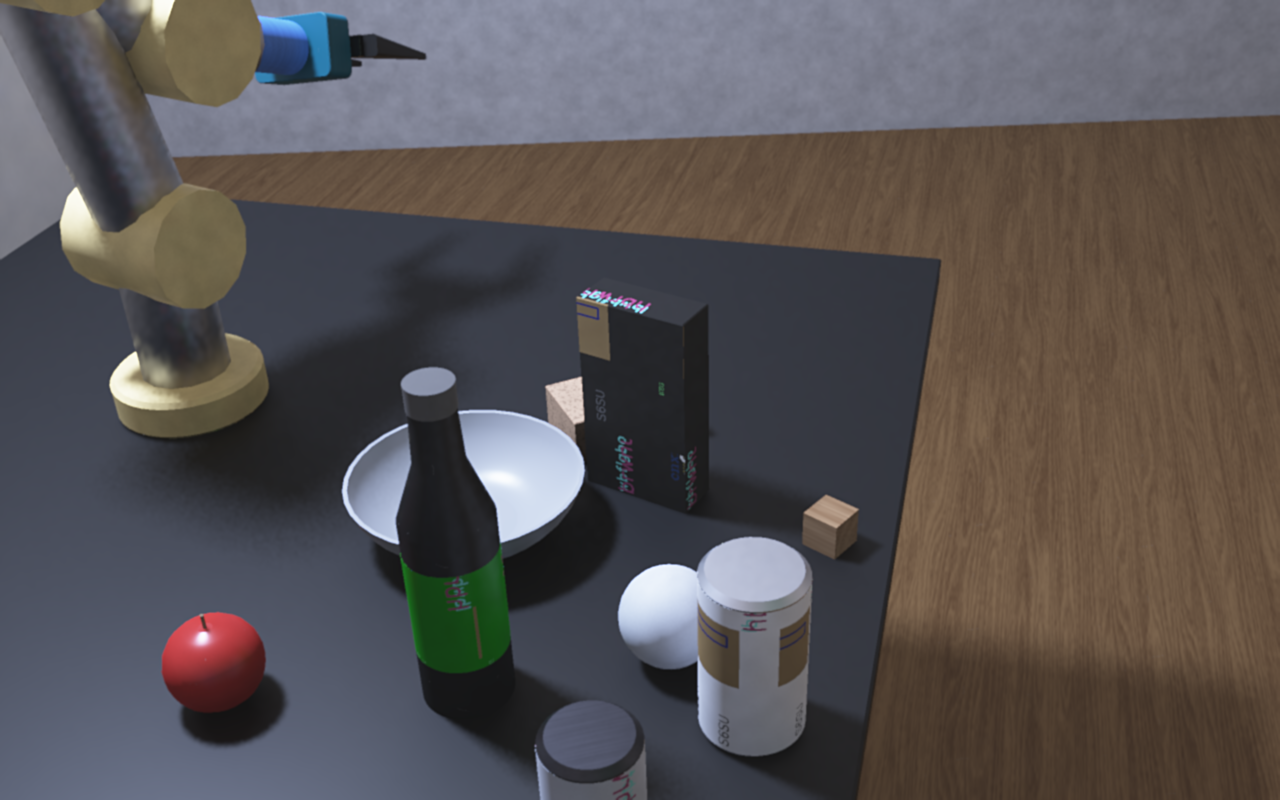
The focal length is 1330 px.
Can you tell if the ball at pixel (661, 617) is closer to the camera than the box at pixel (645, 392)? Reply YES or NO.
YES
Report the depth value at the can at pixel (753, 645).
752 mm
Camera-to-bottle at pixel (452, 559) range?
770 mm
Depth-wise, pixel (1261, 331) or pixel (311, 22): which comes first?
Pixel (311, 22)
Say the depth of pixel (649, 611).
834 mm
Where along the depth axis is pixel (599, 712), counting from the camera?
655 mm
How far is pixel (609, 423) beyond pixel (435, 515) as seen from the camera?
248 mm
